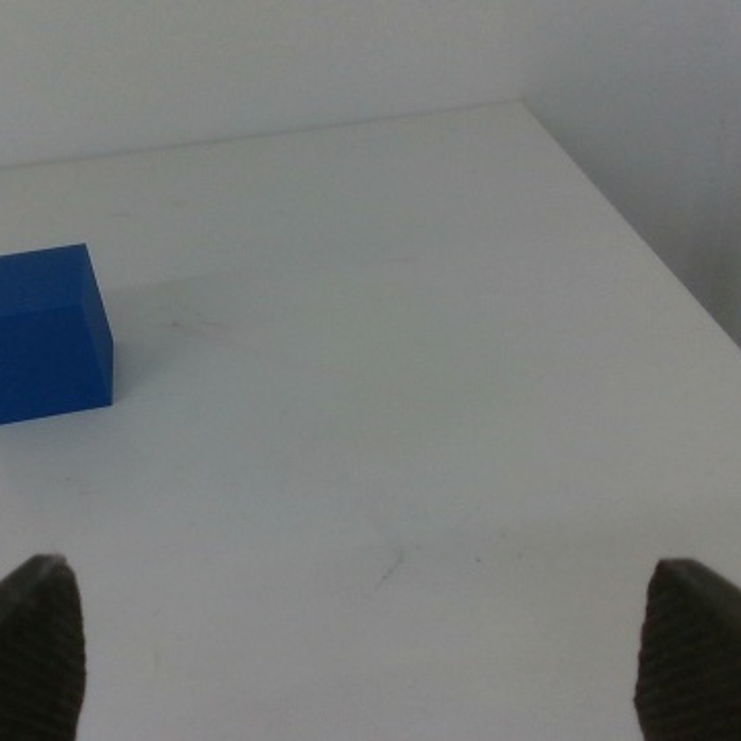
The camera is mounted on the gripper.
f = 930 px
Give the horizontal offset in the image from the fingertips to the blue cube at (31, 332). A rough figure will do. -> Left by 5 in
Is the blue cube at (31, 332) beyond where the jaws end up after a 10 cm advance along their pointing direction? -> Yes
